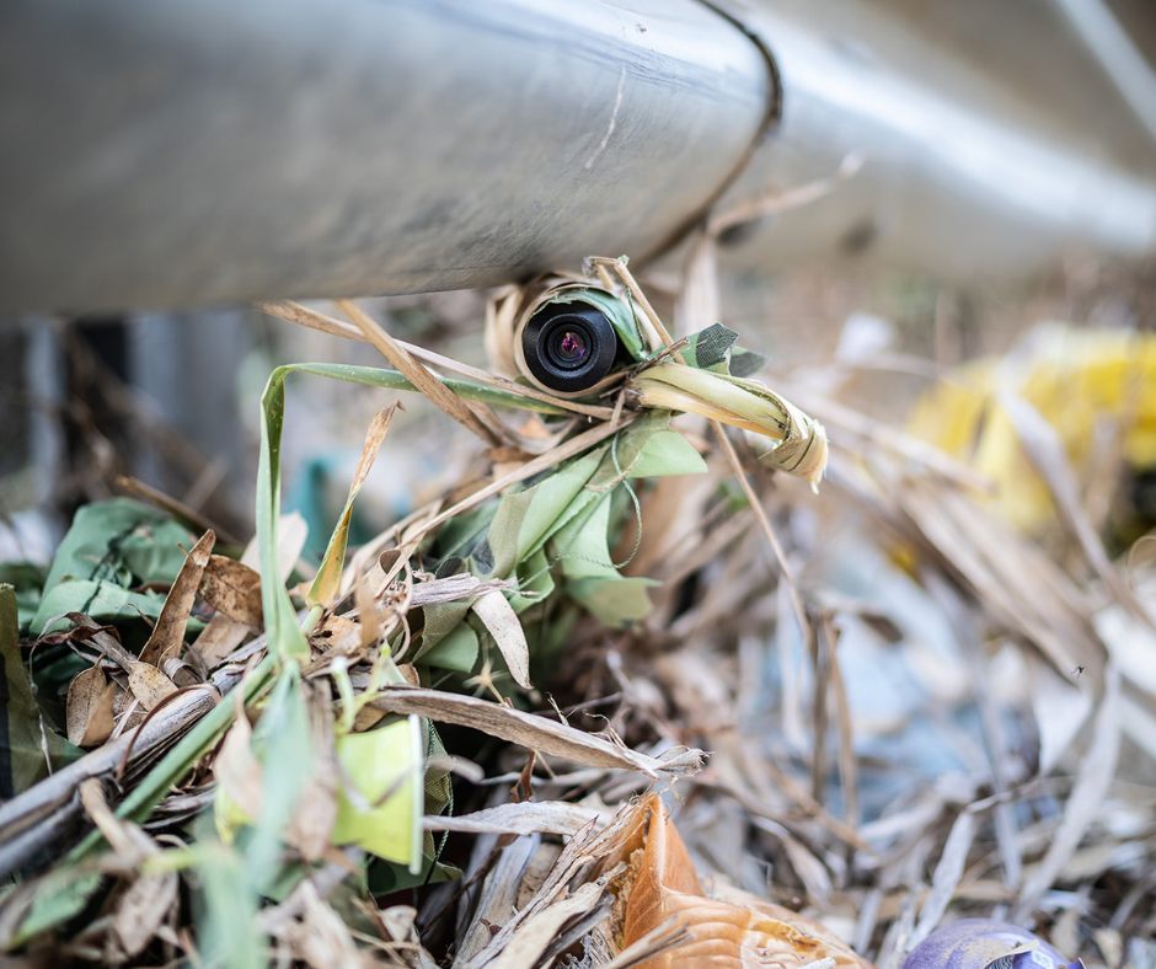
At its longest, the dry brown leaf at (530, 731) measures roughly 7.3 centimeters.
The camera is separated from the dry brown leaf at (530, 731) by 32.3 centimeters.
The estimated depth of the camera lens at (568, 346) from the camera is 35.2 centimeters.
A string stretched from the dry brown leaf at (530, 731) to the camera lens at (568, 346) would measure 9.5 centimeters.
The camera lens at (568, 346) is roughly 2.4 centimeters across.
